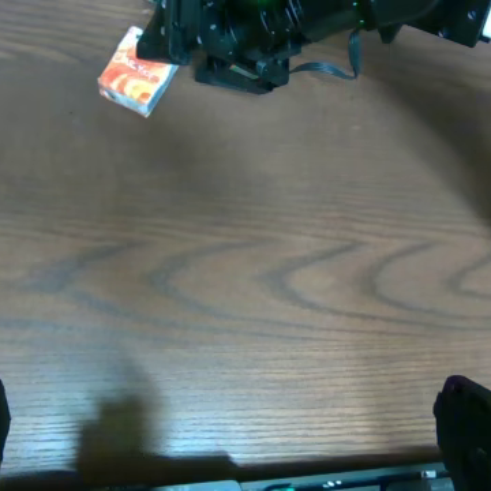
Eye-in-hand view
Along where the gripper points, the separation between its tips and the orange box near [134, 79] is 0.367 meters.
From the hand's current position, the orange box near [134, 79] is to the left.
